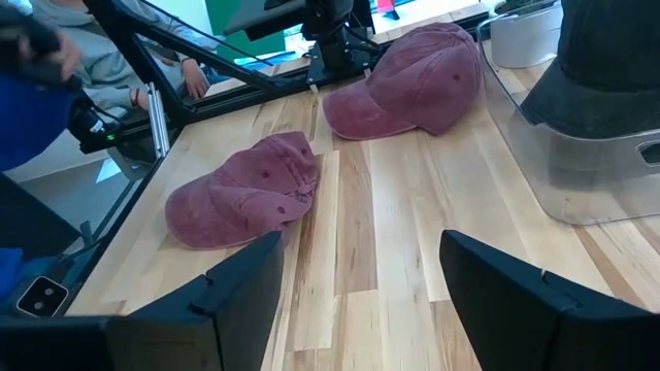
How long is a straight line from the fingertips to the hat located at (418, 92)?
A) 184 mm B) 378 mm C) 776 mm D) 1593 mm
B) 378 mm
